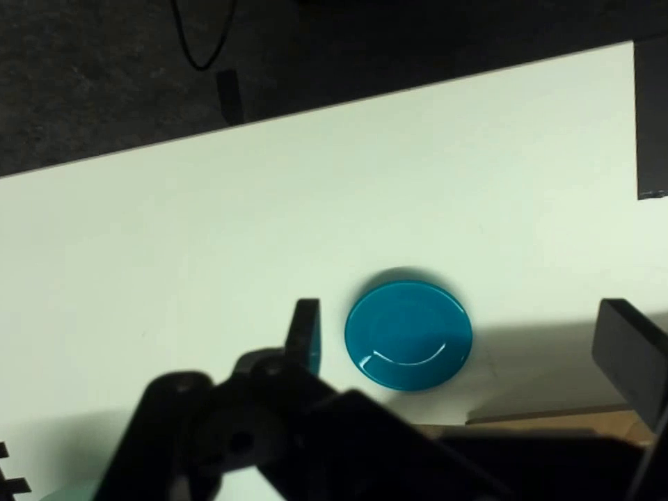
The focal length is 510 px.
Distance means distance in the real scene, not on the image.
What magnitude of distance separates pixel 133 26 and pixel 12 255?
946mm

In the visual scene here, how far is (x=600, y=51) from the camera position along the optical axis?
1.064ft

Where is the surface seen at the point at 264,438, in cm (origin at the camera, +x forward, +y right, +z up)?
(11.7, -1.6, -4.3)

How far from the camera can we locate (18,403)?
1.677 feet

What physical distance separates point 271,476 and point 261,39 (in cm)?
119.4

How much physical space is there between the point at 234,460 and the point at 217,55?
1223 mm

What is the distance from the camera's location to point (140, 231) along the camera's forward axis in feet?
1.402

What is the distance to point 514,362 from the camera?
410mm

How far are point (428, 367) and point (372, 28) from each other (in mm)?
915

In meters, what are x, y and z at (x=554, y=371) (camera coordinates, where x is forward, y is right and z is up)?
(0.407, 0.179, -0.098)

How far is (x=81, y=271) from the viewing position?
450 millimetres

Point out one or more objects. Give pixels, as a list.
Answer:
- box (570, 422)

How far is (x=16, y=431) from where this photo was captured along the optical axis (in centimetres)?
52.4

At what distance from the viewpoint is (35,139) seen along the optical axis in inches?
53.39

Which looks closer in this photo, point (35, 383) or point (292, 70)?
point (35, 383)

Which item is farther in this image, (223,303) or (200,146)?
(223,303)

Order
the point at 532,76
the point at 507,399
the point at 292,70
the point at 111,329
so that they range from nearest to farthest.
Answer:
the point at 532,76 < the point at 507,399 < the point at 111,329 < the point at 292,70

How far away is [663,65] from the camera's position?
1.048 ft
